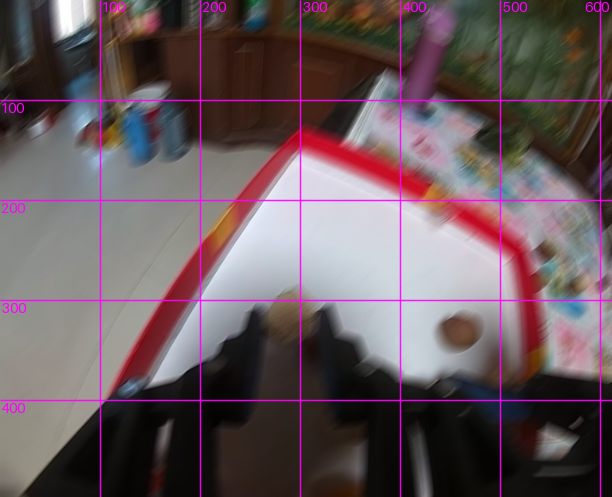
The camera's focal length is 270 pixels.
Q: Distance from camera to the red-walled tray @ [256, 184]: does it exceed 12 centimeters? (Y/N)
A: Y
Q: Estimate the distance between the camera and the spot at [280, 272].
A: 16.1 centimeters
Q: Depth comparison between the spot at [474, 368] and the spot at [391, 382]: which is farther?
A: the spot at [474, 368]
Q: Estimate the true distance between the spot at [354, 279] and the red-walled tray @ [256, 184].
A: 8.9 centimeters
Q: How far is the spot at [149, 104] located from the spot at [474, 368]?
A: 170.6 centimeters
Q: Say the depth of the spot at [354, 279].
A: 17.0 centimeters
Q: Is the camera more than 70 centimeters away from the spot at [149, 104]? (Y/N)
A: Y
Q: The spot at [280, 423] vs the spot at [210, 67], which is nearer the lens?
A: the spot at [280, 423]
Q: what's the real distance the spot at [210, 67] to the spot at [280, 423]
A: 146.3 centimeters
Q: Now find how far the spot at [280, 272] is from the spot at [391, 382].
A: 10.3 centimeters
